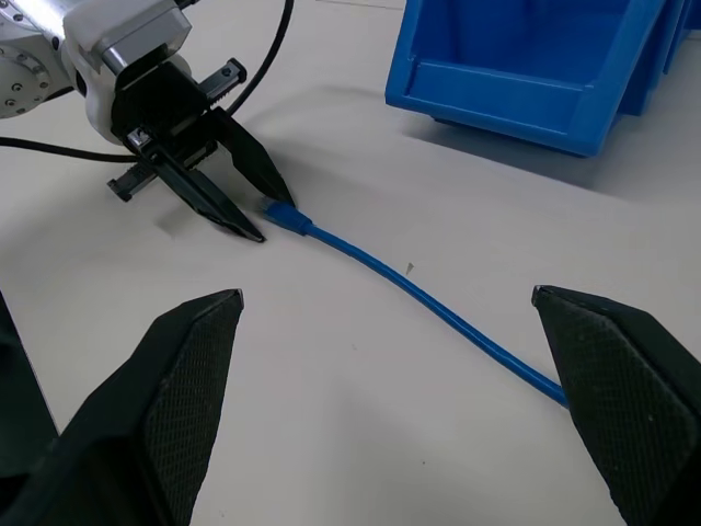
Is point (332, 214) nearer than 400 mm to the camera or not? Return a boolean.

True

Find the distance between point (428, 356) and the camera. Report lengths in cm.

About 17.7 cm.

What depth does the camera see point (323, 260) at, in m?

About 0.226 m.

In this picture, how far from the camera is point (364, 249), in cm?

About 22.3 cm.

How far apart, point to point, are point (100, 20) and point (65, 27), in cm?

About 1.5 cm.

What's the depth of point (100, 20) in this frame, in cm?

About 17.6 cm.

